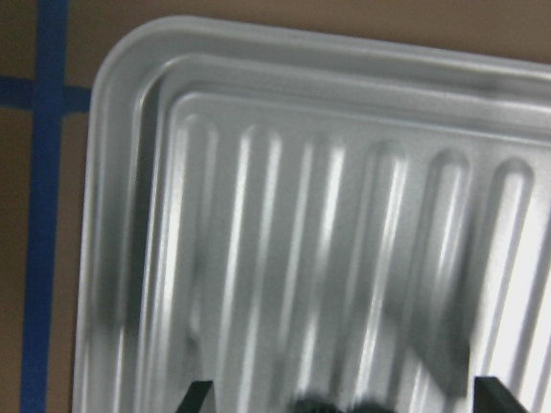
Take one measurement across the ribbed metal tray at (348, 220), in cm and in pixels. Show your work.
Real span ≈ 12.2 cm
Opposite edges: (342, 37), (342, 407)
Apparent span = 407 − 37 = 370 px
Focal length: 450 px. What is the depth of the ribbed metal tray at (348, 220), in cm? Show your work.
Distance = focal length × real span ÷ apparent span = 450 × 12.2 ÷ 370 = 14.8 cm
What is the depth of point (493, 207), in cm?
14.3
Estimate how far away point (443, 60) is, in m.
0.131
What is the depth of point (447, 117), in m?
0.140
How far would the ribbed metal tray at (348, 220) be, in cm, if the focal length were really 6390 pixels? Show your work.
Distance = focal length × real span ÷ apparent span = 6390 × 12.2 ÷ 370 = 210.7 cm
